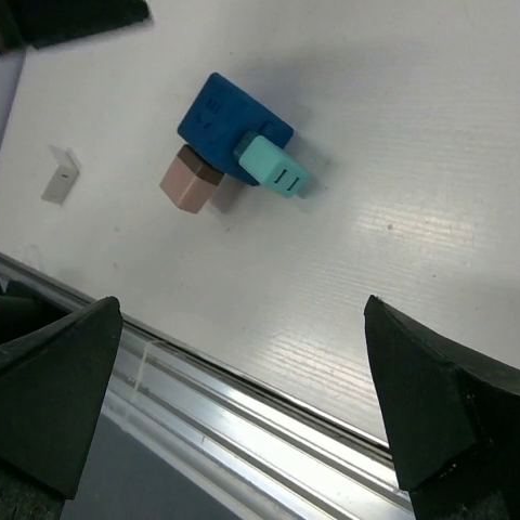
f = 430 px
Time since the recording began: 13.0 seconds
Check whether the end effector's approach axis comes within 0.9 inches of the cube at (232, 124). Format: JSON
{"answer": false}

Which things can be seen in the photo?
Dark blue block, teal piece, pink-and-brown piece, small clear-and-white piece, white surface, metal rail, black gripper fingers

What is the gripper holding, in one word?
Nothing

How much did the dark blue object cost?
The photo can't show what it cost, so I can't tell.

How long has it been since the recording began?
It has been 13.0 seconds since the recording began.

